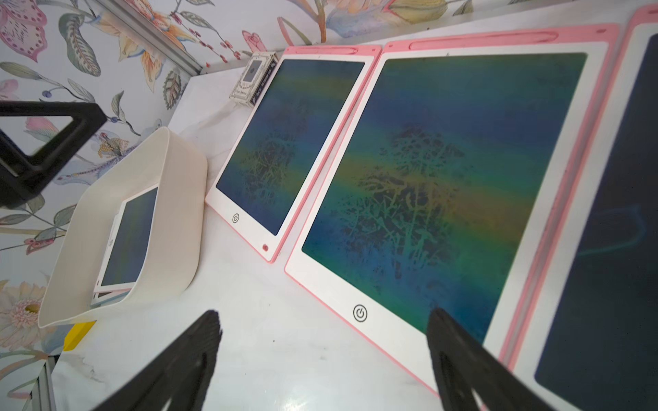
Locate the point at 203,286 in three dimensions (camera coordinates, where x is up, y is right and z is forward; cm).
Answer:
(-11.7, -16.5, 32.3)

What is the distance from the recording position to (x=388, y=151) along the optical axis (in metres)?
0.237

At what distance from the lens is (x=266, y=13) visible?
0.376 metres

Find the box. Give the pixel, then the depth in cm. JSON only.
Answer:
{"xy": [179, 199], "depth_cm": 33.6}

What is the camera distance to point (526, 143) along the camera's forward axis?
17.7cm

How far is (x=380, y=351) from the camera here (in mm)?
187

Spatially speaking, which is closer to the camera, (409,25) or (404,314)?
(404,314)

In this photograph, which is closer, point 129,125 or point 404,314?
point 404,314

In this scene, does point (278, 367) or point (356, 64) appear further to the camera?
point (356, 64)

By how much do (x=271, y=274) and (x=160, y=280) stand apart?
0.484 feet

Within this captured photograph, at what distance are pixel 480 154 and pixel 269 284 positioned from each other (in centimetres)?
24.2

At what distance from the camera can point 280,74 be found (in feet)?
1.254

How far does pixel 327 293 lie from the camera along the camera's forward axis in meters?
0.223

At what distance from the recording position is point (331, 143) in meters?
0.278

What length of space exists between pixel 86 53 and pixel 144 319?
0.516m

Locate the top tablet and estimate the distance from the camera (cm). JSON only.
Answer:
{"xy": [129, 235], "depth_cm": 46.0}

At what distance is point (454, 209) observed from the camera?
18.8 cm

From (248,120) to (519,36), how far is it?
13.93 inches

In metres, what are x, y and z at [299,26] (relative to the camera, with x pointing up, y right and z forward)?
(0.260, -0.036, 0.375)
